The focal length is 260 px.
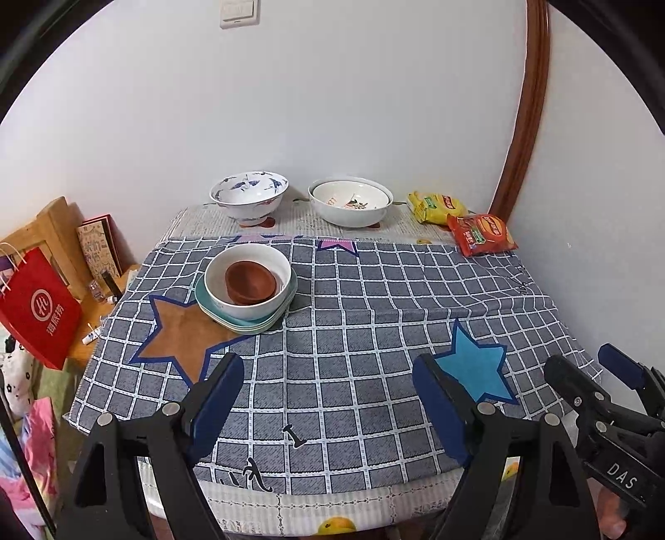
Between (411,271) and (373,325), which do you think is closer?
(373,325)

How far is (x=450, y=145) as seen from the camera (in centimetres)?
58.6

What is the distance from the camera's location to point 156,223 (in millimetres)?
639

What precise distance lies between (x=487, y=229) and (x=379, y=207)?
0.912 feet

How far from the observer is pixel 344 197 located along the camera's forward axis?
635 mm

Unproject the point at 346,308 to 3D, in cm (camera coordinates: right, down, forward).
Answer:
(2.7, 3.0, 39.4)

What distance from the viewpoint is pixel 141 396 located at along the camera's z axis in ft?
0.840

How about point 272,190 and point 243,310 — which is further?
point 272,190

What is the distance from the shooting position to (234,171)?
587mm

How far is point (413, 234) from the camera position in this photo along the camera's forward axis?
1.891 feet

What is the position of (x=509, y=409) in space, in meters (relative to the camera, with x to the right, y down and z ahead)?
(0.267, 0.178, 0.277)

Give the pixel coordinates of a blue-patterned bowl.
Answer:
(249, 198)

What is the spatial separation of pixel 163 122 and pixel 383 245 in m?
0.636

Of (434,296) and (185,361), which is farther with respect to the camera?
(434,296)

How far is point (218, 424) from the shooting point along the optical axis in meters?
0.080

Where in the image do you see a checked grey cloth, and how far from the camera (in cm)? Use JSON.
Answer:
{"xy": [353, 315], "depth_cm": 36.8}

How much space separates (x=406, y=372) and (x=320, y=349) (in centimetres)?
12.3

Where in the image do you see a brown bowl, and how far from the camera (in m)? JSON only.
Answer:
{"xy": [250, 281], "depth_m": 0.360}

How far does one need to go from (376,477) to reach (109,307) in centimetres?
80.0

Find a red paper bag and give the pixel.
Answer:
(35, 307)

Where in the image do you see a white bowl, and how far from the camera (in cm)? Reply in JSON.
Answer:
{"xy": [233, 305], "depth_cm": 30.2}

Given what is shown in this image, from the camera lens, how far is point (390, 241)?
53.0cm
